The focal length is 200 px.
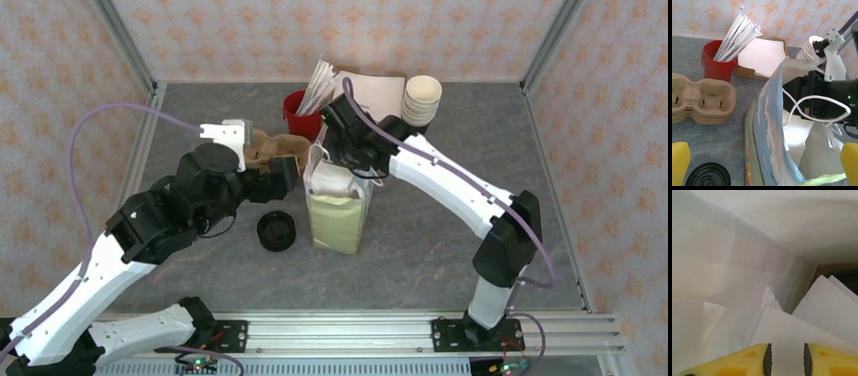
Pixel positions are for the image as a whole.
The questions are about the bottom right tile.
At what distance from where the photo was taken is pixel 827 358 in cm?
7.2

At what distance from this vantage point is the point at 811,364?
0.234 ft

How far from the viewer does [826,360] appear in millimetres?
71

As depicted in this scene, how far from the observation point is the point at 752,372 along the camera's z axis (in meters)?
0.07

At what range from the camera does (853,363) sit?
0.07 m

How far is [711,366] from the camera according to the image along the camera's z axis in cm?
7.2

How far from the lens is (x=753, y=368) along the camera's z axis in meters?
0.07

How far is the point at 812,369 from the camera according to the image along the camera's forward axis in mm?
69

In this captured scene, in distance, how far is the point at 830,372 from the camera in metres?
0.07
